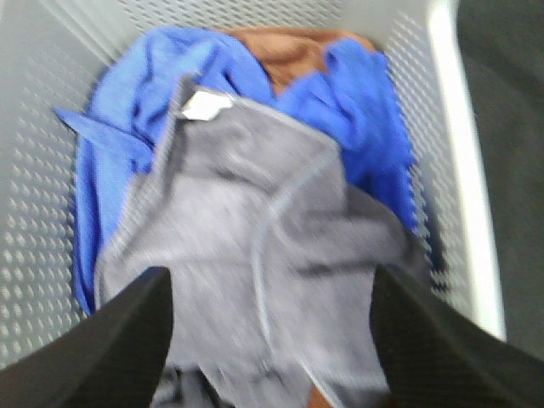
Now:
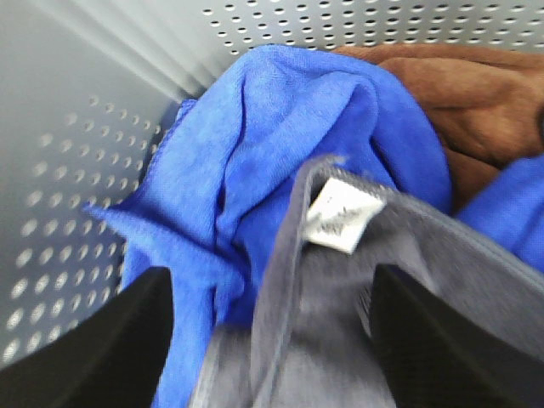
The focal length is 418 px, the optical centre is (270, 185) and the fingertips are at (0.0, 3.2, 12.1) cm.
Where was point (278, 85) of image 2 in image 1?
[170, 48]
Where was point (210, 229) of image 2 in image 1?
[130, 124]
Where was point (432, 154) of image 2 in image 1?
[261, 81]
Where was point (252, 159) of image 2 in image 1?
[156, 87]
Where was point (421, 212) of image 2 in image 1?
[248, 104]
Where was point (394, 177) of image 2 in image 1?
[239, 93]
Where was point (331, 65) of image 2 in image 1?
[201, 35]
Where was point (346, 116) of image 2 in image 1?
[209, 61]
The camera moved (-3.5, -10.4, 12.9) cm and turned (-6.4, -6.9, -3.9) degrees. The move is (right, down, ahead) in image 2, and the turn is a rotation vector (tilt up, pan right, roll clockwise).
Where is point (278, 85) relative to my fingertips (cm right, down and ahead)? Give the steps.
Same point in image 1: (170, 48)
Lens distortion: small
Corrected for the turn = (170, 48) rotated by (6.4, 6.9, 3.9) degrees = (230, -8)
Disparity in y = -8 − 85 = -93 px
Pixels from centre = -8 − 185 = -193 px
Depth = (focal length × move down − pixels from centre × move ahead) ÷ disparity = (418 × (-10.4) − (-193) × 12.9) ÷ (-93) = (-4347.2 − (-2489.7)) ÷ (-93) = -1857.5 ÷ (-93) = 20.0 cm
Right of the camera = (x − centre x) × depth ÷ focal length = (278 − 270) × 20.0 ÷ 418 = 0.4 cm
Down from the camera = (y − centre y) × depth ÷ focal length = (85 − 185) × 20.0 ÷ 418 = -4.8 cm
Offset = (right, down, depth) − fingertips = (0.4, -4.8, 20.0) − (0.0, 3.2, 12.1) = (0.4, -8.0, 7.9) cm
If I closed now, would that point be between the fingertips? no
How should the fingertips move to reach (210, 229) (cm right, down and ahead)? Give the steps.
Same point in image 1: (130, 124)
Lens distortion: small
Corrected for the turn = (130, 124) rotated by (6.4, 6.9, 3.9) degrees = (187, 70)
Disparity in y = 70 − 229 = -159 px
Pixels from centre = 70 − 185 = -115 px
Depth = (focal length × move down − pixels from centre × move ahead) ÷ disparity = (418 × (-10.4) − (-115) × 12.9) ÷ (-159) = (-4347.2 − (-1483.5)) ÷ (-159) = -2863.7 ÷ (-159) = 18.0 cm
Right of the camera = (x − centre x) × depth ÷ focal length = (210 − 270) × 18.0 ÷ 418 = -2.6 cm
Down from the camera = (y − centre y) × depth ÷ focal length = (229 − 185) × 18.0 ÷ 418 = 1.9 cm
Offset = (right, down, depth) − fingertips = (-2.6, 1.9, 18.0) − (0.0, 3.2, 12.1) = (-2.6, -1.3, 5.9) cm
If I closed now, would that point be between the fingertips? no
